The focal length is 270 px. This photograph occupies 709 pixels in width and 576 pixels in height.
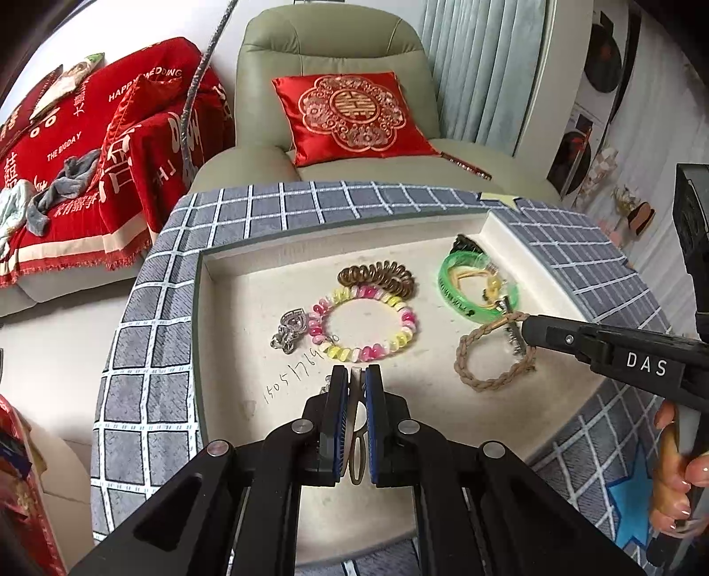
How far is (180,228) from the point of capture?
25.0 centimetres

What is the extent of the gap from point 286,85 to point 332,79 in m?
0.139

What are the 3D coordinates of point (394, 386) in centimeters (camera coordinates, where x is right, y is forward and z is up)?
(2.2, 16.2, -5.1)

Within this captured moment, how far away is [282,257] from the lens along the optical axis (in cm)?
21.6

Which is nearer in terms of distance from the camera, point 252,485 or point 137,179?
point 252,485

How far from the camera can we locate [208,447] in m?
0.064

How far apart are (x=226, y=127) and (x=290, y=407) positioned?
1.268 metres

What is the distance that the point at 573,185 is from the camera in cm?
130.2

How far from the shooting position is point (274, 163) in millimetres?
542

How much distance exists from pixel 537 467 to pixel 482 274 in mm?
172

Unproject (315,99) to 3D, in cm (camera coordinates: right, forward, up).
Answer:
(-11.9, 60.4, 57.2)

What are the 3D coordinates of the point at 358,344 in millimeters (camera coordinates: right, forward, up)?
(1, 179, -28)

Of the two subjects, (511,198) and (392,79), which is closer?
(511,198)

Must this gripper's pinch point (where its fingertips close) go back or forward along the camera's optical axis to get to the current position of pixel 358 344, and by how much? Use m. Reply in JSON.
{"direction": "forward", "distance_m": 0.049}

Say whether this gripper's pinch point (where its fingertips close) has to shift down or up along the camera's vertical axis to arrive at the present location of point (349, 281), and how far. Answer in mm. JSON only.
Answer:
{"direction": "up", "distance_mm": 50}

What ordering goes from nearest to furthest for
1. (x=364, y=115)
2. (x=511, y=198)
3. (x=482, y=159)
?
(x=511, y=198) < (x=364, y=115) < (x=482, y=159)

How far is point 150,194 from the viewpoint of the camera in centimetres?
49.2

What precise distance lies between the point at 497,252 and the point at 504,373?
0.151 m

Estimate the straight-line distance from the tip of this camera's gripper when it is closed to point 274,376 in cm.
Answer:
6.0

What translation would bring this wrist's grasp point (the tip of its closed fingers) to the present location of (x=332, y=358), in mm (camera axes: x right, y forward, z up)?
(-16, 39, 0)

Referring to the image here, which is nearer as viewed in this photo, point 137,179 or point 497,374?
point 497,374

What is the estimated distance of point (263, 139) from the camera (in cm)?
73.8

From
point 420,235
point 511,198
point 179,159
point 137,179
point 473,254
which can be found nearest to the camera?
point 473,254

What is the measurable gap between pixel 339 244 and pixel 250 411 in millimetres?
150

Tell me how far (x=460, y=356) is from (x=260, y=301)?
14.9 centimetres

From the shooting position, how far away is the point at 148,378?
14.7 centimetres

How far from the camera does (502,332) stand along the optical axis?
0.197m
